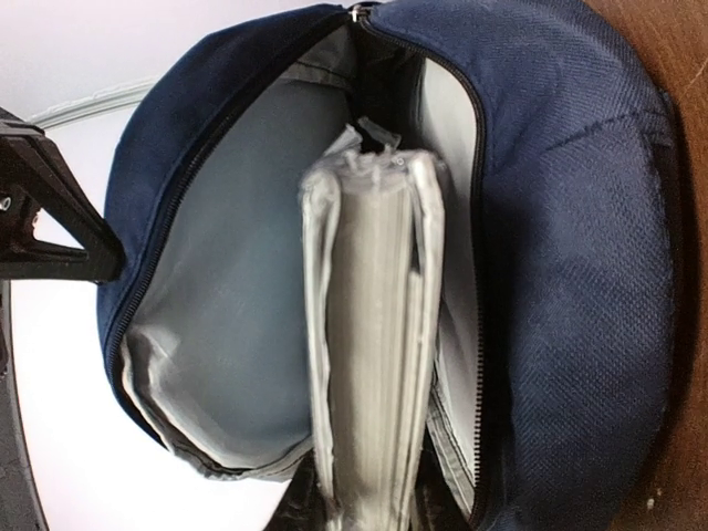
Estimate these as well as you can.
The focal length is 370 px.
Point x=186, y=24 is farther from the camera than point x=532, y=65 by forty-one centimetres.
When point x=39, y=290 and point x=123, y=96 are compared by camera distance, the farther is point x=123, y=96.
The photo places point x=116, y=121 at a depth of sixty-six centimetres.
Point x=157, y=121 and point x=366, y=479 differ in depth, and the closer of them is point x=366, y=479.
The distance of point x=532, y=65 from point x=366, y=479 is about eleven centimetres.
